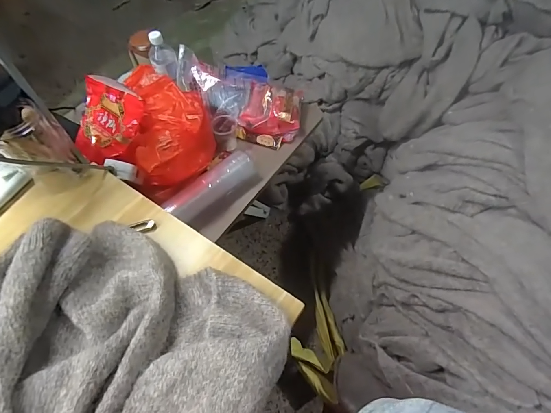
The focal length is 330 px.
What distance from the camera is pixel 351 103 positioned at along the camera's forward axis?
1343 millimetres

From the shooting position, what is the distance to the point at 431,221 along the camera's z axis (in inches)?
31.14

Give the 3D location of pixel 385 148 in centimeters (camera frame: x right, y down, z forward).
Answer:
(43.3, -23.0, 128.2)

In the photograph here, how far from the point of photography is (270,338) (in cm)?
39.2

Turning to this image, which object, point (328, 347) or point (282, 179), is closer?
point (328, 347)

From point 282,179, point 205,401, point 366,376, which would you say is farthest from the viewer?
point 282,179

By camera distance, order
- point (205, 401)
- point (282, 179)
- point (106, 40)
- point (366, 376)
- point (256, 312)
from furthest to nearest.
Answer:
point (106, 40) → point (282, 179) → point (366, 376) → point (256, 312) → point (205, 401)

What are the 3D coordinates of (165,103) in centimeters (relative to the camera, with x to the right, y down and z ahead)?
(-24.9, -23.4, 74.0)

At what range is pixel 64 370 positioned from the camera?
384 mm

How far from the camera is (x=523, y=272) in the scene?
0.65 m

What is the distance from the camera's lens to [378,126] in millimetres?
1170

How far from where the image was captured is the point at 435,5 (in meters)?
1.05

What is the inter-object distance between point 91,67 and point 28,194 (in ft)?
5.94

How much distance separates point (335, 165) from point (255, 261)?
1.609 ft

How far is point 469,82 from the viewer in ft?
3.25

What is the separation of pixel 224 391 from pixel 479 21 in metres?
1.24

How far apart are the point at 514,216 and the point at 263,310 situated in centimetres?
62.3

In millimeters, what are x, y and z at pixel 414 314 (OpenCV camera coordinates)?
(340, 265, 795)

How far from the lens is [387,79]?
1.15 metres

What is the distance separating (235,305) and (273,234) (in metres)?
0.89

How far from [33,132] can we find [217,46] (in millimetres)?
1566

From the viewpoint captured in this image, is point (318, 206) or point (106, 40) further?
point (106, 40)

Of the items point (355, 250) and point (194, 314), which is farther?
point (355, 250)
